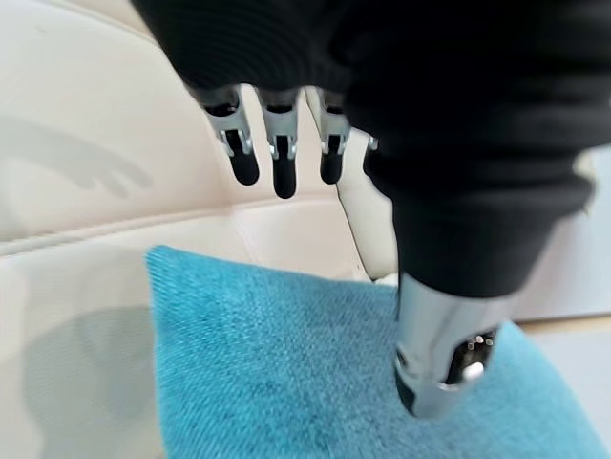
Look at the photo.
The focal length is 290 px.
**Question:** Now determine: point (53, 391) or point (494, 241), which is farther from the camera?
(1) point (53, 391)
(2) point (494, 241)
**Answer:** 1

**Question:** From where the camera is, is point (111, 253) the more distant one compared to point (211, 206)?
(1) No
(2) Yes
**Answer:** 1

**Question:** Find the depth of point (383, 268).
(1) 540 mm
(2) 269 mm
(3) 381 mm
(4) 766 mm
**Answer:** 1

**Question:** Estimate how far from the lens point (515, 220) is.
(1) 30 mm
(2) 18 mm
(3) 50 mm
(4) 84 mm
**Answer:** 3

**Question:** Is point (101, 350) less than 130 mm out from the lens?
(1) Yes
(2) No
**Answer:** 2

